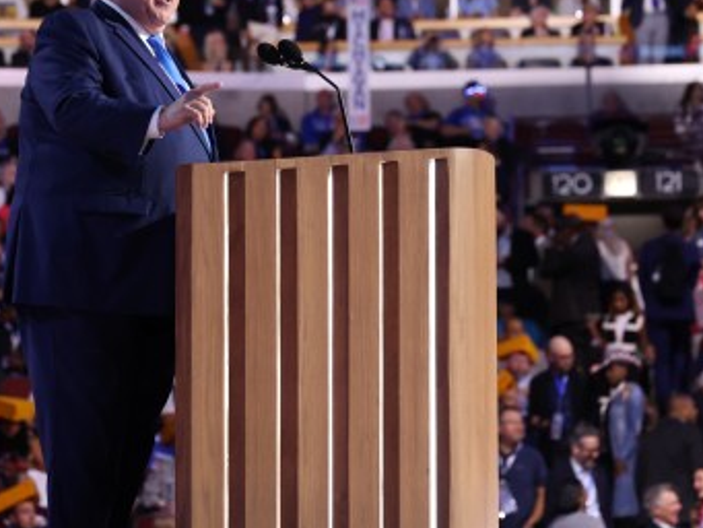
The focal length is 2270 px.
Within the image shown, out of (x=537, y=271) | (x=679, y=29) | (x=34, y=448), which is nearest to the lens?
(x=34, y=448)

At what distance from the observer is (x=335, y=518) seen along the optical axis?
4.63 m

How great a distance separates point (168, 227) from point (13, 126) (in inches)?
519

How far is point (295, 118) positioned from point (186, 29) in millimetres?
1780

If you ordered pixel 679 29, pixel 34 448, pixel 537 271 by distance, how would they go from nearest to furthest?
1. pixel 34 448
2. pixel 537 271
3. pixel 679 29

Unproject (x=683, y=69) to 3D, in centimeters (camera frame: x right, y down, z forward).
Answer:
(285, -167, 1944)

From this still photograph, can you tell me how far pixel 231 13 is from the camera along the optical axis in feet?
64.9

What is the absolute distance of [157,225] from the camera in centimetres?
507

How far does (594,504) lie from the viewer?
37.9ft

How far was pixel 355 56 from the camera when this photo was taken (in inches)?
665

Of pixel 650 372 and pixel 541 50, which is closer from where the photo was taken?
pixel 650 372

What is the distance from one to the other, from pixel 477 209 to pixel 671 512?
6.94 m

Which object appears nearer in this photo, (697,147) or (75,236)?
(75,236)

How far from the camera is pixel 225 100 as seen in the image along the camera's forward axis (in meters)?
20.8

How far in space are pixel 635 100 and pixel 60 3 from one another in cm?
586

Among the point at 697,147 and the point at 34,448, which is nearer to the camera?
the point at 34,448

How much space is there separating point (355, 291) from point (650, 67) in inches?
585

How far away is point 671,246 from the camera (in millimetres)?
14671

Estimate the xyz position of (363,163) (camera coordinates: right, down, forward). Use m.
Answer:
(0.03, -0.20, 4.65)

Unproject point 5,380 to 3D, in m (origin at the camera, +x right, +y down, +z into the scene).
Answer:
(-1.98, 0.66, 13.08)

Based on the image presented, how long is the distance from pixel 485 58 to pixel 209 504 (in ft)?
51.9

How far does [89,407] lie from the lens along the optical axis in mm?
4988

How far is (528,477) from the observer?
11.2 m
